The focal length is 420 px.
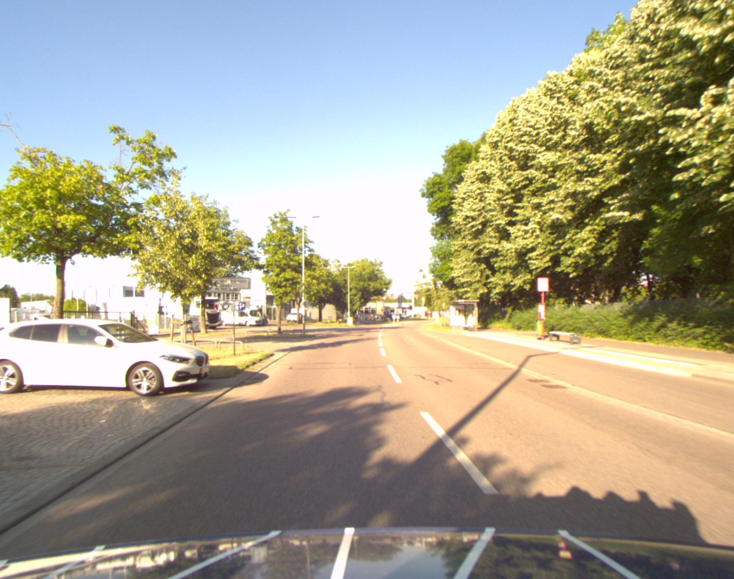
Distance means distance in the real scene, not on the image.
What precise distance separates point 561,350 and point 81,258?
20.1 m

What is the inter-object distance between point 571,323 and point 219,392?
2055 centimetres

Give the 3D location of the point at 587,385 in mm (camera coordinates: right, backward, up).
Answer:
(5021, -9590, -2218)

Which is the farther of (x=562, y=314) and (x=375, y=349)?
(x=562, y=314)

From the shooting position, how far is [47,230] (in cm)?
1323

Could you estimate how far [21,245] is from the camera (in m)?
13.5

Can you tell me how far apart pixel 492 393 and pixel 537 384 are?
7.38 ft

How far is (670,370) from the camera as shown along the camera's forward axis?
33.9 ft

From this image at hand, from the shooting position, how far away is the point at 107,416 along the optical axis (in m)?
6.65

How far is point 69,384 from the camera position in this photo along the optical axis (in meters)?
7.49

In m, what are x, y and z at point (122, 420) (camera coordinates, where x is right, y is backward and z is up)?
(-3.94, -6.37, -2.11)

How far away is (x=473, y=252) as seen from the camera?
3505 cm

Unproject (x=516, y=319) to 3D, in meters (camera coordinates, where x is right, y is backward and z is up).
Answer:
(11.22, -31.84, -2.35)

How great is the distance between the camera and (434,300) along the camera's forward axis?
139ft

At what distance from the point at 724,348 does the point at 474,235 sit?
1911 cm

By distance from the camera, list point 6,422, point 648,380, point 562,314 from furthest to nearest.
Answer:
point 562,314, point 648,380, point 6,422

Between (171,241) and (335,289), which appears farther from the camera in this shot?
(335,289)

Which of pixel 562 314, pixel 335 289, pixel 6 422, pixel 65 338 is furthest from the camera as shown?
pixel 335 289

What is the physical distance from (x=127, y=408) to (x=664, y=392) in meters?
10.5

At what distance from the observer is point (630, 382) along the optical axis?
9.77 metres

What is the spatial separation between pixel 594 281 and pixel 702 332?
13162 millimetres

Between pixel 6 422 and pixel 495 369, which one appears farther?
pixel 495 369

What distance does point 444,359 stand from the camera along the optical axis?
14806 mm
